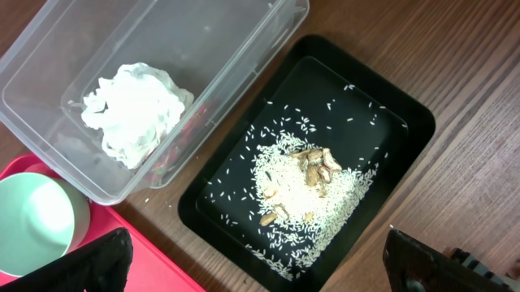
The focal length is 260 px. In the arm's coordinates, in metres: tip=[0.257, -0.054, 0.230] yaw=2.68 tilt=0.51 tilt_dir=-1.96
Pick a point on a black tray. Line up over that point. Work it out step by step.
Black tray: at (318, 69)
Spot straight below the gripper: (266, 188)
Offset right in the image: about 0.066 m
Offset up in the image: about 0.151 m
Image right, in the arm's axes = (cos(yaw), sin(yaw)) = (cos(2.68), sin(2.68)) = (-0.895, 0.445)
Image up, in the arm's axes = (-sin(yaw), cos(yaw)) = (-0.445, -0.895)
Move = offset right * image right + offset up * image up = 0.066 * (-0.895, 0.445) + 0.151 * (-0.445, -0.895) = (-0.126, -0.106) m
New position = tip + move = (0.257, -0.054) + (-0.126, -0.106) = (0.131, -0.160) m
Distance to move = sqrt((-0.126)^2 + (-0.106)^2) = 0.165 m
Lined up before the move (within 0.02 m)? 0.165 >= 0.02, so no
